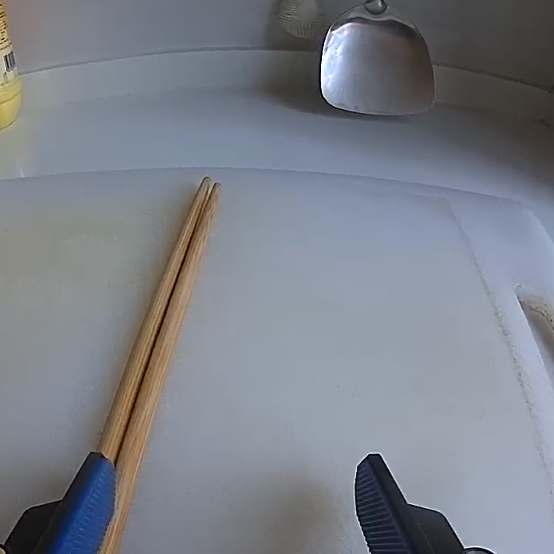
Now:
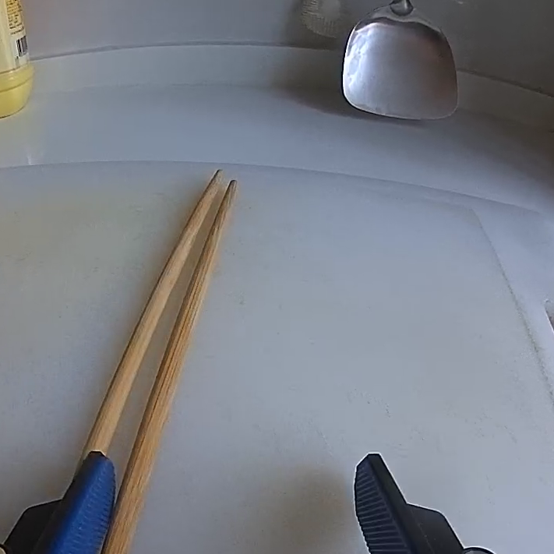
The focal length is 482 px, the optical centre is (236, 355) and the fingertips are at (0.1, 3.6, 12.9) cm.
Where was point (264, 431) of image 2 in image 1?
[253, 431]
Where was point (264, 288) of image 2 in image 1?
[248, 289]
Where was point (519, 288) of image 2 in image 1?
[490, 275]
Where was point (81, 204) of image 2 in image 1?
[72, 215]
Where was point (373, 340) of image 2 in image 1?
[353, 336]
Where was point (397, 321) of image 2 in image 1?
[374, 315]
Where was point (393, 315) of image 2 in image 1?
[370, 309]
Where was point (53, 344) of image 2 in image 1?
[49, 351]
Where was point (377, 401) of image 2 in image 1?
[360, 397]
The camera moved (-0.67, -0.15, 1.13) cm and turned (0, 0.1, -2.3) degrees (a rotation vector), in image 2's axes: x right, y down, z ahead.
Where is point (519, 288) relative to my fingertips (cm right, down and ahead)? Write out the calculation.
Match in image 1: (490, 275)
Lens distortion: too large to triangulate
Estimated depth ≈ 18.8 cm
Right of the camera ≈ 12.7 cm
Down from the camera ≈ -3.0 cm
From the fingertips = (right, down, depth) - fingertips = (12.7, -3.0, 18.8) - (0.1, 3.6, 12.9) = (12.6, -6.6, 5.9) cm
Between the fingers? no
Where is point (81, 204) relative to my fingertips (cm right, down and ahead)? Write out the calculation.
Match in image 1: (72, 215)
Lens distortion: too large to triangulate
Estimated depth ≈ 22.4 cm
Right of the camera ≈ -7.8 cm
Down from the camera ≈ -7.6 cm
From the fingertips = (right, down, depth) - fingertips = (-7.8, -7.6, 22.4) - (0.1, 3.6, 12.9) = (-7.9, -11.2, 9.5) cm
Between the fingers? no
